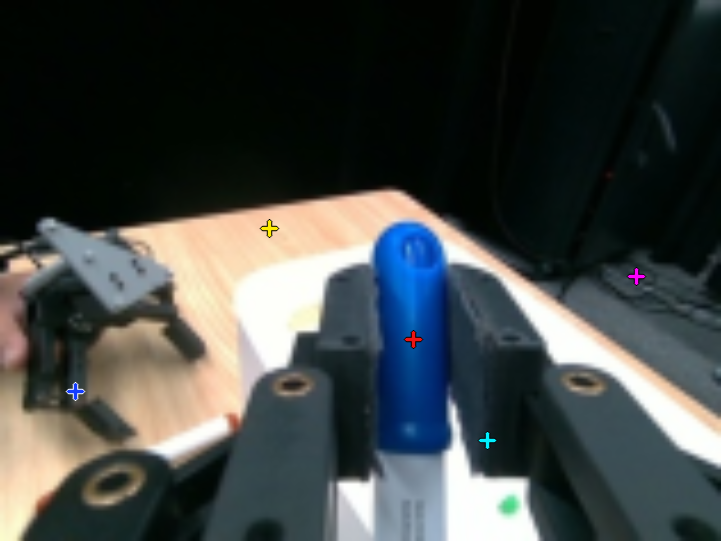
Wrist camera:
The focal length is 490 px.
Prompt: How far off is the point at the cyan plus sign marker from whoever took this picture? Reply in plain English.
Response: Looking through the camera, the point at the cyan plus sign marker is about 7.8 cm away.

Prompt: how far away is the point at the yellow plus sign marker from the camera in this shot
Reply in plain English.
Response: The camera is separated from the point at the yellow plus sign marker by 65.7 cm.

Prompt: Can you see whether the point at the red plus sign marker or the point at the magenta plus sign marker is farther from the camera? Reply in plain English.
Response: Given the point at the red plus sign marker and the point at the magenta plus sign marker, the farther one from the lens is the point at the magenta plus sign marker.

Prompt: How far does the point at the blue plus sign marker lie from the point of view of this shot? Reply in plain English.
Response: The z-distance from the camera to the point at the blue plus sign marker is 33.6 cm.

